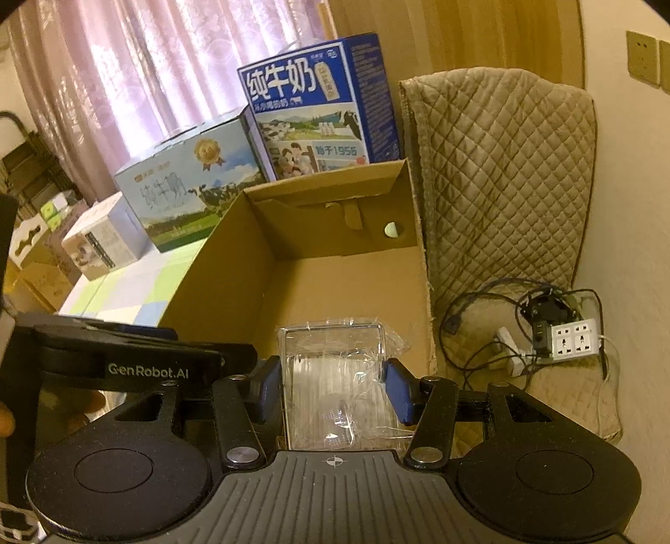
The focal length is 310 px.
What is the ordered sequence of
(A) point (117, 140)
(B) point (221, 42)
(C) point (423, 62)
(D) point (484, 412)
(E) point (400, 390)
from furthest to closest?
(A) point (117, 140)
(B) point (221, 42)
(C) point (423, 62)
(E) point (400, 390)
(D) point (484, 412)

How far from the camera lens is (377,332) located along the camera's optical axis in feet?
0.47

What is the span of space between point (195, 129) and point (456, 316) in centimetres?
68.0

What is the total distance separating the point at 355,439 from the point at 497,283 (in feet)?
2.25

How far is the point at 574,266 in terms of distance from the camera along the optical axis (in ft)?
2.03

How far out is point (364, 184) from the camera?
0.35 m

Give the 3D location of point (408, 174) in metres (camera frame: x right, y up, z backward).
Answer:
(0.083, 0.130, -0.332)

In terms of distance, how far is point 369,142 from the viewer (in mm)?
406

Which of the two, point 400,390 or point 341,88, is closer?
point 400,390

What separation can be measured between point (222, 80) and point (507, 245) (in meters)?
1.31

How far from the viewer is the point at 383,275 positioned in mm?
392

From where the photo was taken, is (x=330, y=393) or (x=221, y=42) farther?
(x=221, y=42)

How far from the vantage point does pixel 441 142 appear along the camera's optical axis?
0.48 m

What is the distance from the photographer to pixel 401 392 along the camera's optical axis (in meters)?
0.10

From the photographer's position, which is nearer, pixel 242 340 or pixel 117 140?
pixel 242 340

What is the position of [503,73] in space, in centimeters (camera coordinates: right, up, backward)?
(29.3, 37.8, -39.1)

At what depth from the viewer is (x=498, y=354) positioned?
580mm

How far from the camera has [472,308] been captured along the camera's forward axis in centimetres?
70.8

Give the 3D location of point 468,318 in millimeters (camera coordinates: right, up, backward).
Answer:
(316, -68, -695)

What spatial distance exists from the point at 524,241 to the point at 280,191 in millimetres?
532

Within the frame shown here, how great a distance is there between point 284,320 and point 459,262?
16.76 inches

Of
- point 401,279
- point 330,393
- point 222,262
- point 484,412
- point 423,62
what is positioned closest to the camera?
point 484,412

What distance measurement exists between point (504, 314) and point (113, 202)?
94.1cm
